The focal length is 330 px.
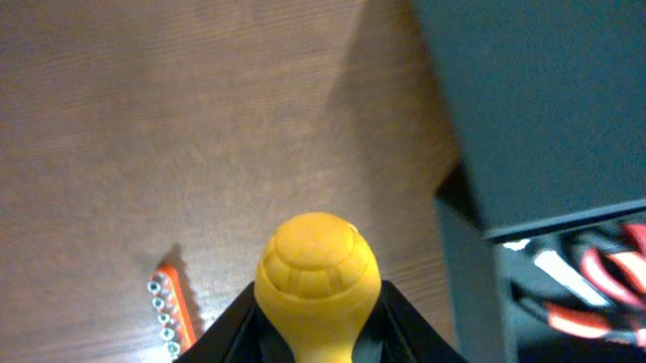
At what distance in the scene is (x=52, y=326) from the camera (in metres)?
0.259

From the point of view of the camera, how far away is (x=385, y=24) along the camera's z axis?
20.5 centimetres

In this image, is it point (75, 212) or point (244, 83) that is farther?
point (75, 212)

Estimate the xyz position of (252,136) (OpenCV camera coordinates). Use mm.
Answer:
(-48, -31, 222)

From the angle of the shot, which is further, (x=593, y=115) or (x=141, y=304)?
(x=141, y=304)

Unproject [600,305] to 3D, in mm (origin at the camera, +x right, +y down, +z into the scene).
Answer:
(198, 88, 233)

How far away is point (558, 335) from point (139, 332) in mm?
329

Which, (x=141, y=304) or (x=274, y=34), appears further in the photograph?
(x=141, y=304)

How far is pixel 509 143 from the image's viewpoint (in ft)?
0.507

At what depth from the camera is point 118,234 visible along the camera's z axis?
24.0 centimetres

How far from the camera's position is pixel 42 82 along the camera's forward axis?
0.709ft

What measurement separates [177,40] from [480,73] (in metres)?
0.183

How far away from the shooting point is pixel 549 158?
15.1 cm

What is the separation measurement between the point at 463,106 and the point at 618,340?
0.212 m

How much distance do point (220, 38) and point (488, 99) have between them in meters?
0.163

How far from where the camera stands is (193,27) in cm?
20.7

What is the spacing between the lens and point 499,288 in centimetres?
15.6
